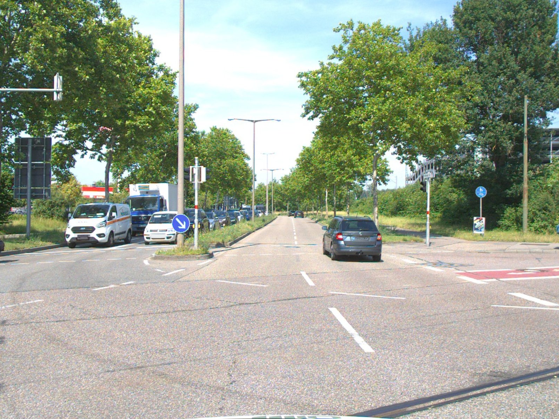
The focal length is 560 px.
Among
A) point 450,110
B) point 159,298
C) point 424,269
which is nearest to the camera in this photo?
point 159,298

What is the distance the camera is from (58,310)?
28.9ft

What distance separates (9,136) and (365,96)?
67.8ft

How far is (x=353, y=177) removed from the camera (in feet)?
185

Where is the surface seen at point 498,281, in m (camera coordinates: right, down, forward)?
(5.06, 1.58, 13.18)

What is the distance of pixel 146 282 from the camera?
12.6 metres

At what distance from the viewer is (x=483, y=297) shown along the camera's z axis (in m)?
10.9

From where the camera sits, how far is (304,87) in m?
33.9

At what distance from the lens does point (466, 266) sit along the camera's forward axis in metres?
17.4

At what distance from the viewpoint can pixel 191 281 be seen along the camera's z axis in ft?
42.8

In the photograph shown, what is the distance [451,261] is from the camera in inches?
764

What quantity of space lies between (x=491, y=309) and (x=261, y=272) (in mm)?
6803

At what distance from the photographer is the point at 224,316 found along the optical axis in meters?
8.52

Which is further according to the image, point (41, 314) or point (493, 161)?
point (493, 161)

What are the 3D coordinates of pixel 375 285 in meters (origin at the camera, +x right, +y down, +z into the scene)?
(2.09, 1.57, 12.36)

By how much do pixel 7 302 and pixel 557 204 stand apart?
3168cm

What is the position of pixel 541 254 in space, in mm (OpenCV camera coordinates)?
(10262, 1692, 22331)

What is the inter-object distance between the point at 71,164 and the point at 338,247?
91.5ft

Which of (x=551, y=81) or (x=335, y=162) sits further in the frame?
(x=335, y=162)

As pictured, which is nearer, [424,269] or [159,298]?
[159,298]

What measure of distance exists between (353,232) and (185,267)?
5450mm

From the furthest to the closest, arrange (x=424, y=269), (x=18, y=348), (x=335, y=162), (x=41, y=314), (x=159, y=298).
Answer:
(x=335, y=162) → (x=424, y=269) → (x=159, y=298) → (x=41, y=314) → (x=18, y=348)

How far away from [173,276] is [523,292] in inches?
311
